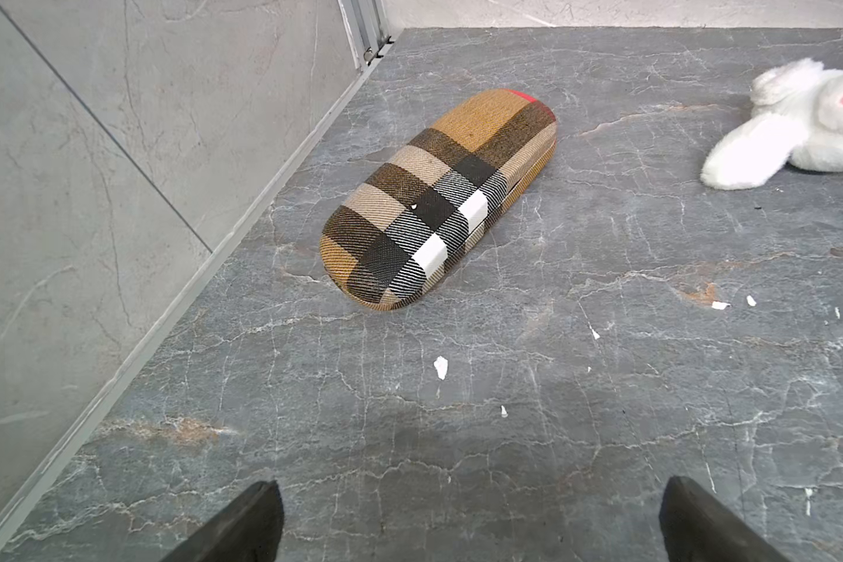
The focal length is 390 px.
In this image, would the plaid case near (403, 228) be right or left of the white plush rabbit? left
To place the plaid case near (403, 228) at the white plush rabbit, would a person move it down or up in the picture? up
